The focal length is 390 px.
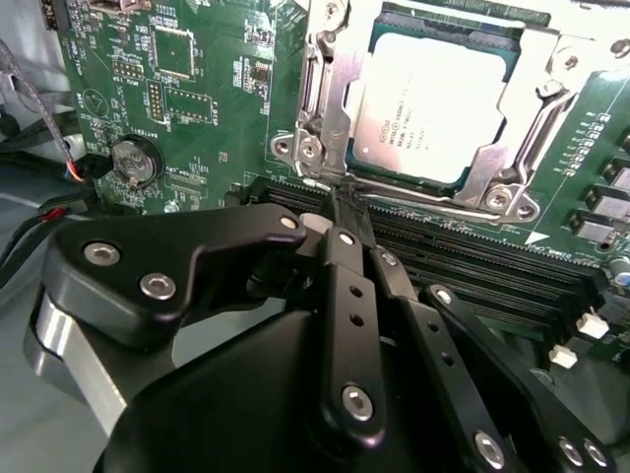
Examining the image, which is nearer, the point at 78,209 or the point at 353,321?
the point at 353,321

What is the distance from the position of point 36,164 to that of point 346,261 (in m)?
0.203

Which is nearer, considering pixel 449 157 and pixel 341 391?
pixel 341 391

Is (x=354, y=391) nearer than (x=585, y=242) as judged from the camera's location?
Yes

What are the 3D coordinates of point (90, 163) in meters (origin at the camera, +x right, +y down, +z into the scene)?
(-0.101, -0.032, 0.175)

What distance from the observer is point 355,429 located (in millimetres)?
60

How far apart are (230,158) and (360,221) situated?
0.062 m

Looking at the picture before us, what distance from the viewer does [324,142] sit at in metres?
0.140

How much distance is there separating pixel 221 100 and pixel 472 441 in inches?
5.32

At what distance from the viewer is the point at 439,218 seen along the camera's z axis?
0.153 m

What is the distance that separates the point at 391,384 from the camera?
8.3 centimetres

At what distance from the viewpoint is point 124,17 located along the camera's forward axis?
140mm

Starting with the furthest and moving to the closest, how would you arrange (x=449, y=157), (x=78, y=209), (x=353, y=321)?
1. (x=78, y=209)
2. (x=449, y=157)
3. (x=353, y=321)

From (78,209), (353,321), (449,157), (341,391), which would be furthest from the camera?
(78,209)

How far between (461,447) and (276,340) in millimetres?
38

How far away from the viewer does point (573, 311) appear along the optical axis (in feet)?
0.490

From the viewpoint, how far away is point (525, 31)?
0.106 metres

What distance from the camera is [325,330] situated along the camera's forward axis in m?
0.079

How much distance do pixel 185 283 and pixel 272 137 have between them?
9.0 centimetres

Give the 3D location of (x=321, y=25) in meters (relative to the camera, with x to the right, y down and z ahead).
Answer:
(0.002, -0.064, 0.119)

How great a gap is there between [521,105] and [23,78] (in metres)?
0.175

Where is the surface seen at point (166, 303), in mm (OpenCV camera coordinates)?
(-27, 13, 70)

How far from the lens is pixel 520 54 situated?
0.358 feet
